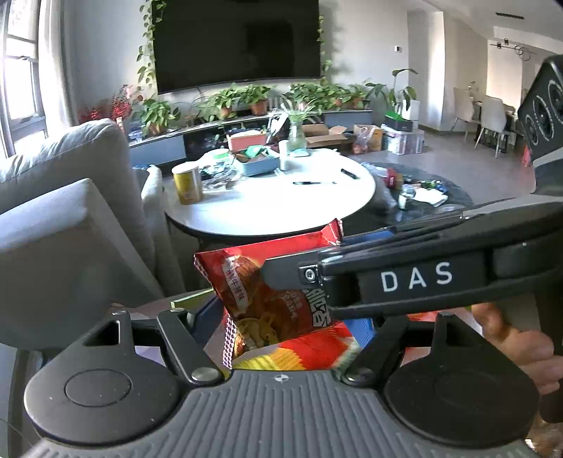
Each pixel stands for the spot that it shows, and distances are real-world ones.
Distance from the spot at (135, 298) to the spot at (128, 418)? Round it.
48cm

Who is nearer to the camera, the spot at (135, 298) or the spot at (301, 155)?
the spot at (135, 298)

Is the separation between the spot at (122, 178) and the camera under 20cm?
no

